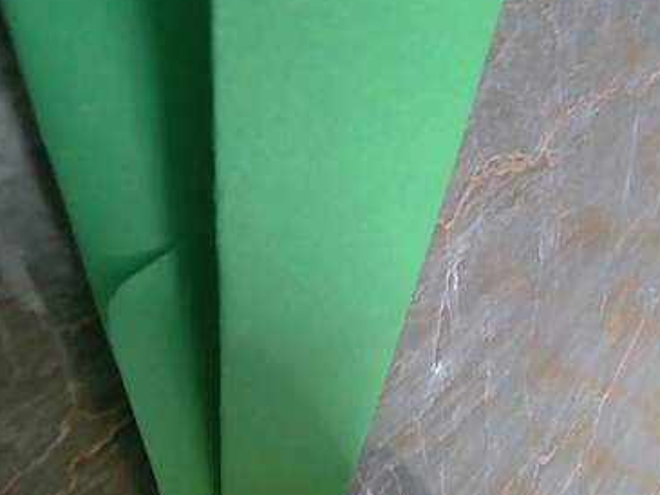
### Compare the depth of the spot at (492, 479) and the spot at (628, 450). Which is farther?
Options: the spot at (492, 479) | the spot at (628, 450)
the spot at (628, 450)

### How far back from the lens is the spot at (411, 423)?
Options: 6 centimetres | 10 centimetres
10 centimetres

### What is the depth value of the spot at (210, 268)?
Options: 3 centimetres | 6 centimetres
6 centimetres

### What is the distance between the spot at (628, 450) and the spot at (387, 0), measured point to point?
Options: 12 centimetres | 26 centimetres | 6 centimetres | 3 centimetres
26 centimetres

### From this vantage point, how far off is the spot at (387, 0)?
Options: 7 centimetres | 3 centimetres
7 centimetres

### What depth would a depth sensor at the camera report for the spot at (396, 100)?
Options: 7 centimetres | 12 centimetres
7 centimetres

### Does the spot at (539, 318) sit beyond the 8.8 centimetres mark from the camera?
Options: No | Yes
Yes

